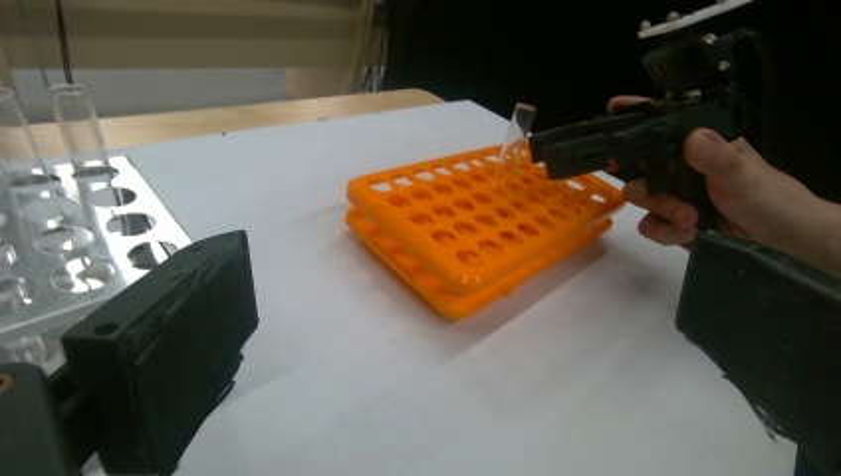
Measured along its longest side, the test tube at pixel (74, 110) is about 4.1 centimetres.
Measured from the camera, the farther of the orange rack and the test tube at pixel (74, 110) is the orange rack.
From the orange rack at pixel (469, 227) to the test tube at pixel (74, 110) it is 22.3 centimetres.
